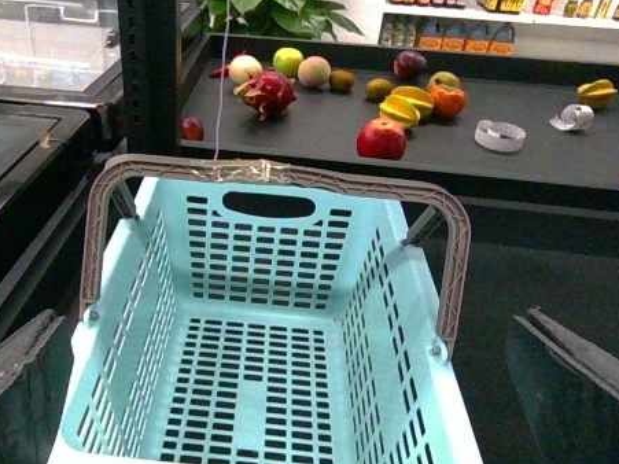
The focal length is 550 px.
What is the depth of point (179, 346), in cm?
66.8
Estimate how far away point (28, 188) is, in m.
0.689
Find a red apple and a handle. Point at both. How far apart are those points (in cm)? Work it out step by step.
Red apple: at (380, 136), depth ≈ 107.3 cm
Handle: at (128, 166), depth ≈ 41.6 cm
Gap across the image ≈ 39.1 cm
Depth gap = 107.3 − 41.6 = 65.7 cm
Total distance = √(gap across the image² + depth gap²) = √(39.1² + 65.7²) = 76.5 cm
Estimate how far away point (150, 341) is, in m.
0.587
